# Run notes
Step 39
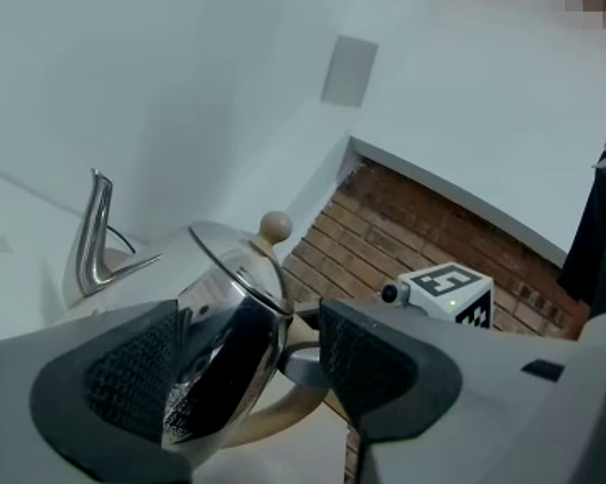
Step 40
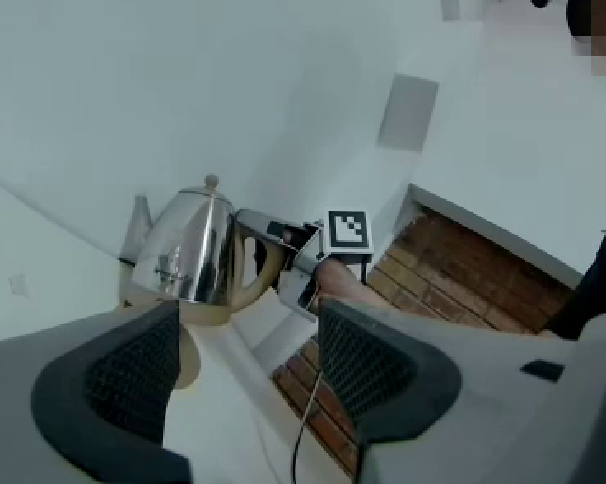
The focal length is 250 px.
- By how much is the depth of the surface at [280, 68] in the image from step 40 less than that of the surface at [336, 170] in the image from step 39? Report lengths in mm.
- 429 millimetres.
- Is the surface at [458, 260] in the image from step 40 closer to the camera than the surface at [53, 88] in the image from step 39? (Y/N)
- N.
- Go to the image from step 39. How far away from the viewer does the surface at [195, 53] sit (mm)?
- 342 millimetres.
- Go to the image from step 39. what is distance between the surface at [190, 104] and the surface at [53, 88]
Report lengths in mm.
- 258 millimetres.
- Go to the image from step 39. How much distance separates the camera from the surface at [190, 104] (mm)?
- 406 millimetres.
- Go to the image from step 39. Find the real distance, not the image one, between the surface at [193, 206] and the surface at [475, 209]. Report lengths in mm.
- 815 millimetres.
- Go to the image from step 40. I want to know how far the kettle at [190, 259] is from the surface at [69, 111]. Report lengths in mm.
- 269 millimetres.
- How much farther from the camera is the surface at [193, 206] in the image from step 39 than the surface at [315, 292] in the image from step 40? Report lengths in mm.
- 240 millimetres.
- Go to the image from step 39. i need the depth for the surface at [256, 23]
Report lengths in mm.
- 398 millimetres.
